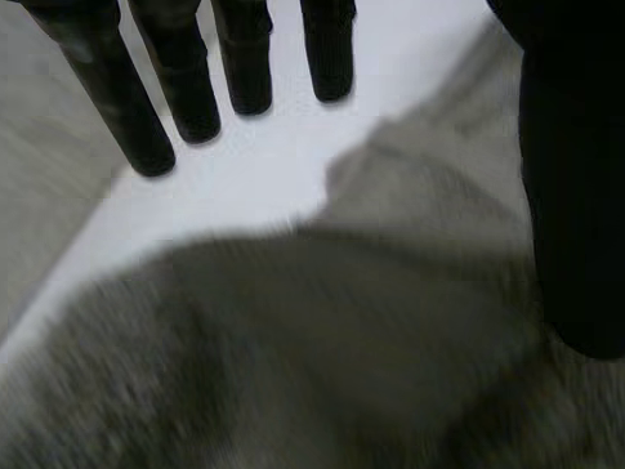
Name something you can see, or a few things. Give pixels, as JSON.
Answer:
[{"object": "towel", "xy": [288, 402]}]

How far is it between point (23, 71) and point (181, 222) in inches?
13.02

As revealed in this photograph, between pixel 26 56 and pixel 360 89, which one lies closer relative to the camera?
pixel 360 89

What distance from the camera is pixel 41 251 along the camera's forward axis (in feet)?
2.147

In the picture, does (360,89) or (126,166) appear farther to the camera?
(126,166)

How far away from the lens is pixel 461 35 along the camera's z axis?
0.378 metres

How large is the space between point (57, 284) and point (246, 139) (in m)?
0.308

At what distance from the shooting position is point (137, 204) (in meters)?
0.607

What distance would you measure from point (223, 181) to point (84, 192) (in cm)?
29.9

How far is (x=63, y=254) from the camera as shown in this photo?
66.8 centimetres

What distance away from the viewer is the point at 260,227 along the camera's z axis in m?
0.395

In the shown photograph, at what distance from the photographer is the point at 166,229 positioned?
0.509 meters

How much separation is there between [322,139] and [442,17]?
13.9 cm

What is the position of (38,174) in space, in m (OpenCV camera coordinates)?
(-0.344, -0.074, 0.655)

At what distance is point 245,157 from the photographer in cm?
48.9

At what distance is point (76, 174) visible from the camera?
0.687 metres

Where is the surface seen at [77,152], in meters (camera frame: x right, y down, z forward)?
(-0.309, -0.107, 0.689)
